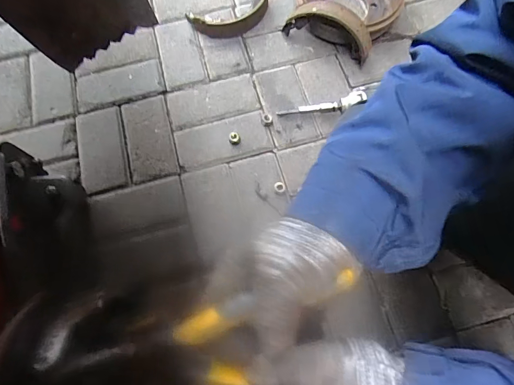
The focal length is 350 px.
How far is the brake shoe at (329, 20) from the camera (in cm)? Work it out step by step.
Edge pixels: (292, 12), (372, 45)
True size parallel to the image plane ~ 18.6 cm
Size in the image = sqrt((372 - 292)**2 + (45 - 12)**2) = 87 px
Distance = focal length * true size / size in the image = 350 * 18.6 / 87 = 74.8 cm
